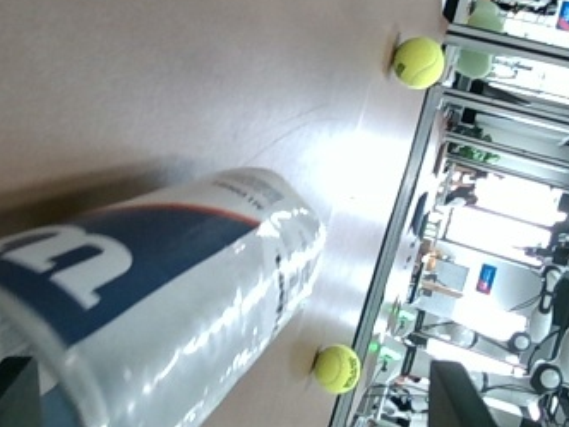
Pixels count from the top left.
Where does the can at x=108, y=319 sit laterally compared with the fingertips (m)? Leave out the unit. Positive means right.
-0.029
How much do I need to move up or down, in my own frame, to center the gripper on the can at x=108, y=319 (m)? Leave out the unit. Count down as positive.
-0.022
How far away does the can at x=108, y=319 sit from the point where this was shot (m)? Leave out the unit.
0.157
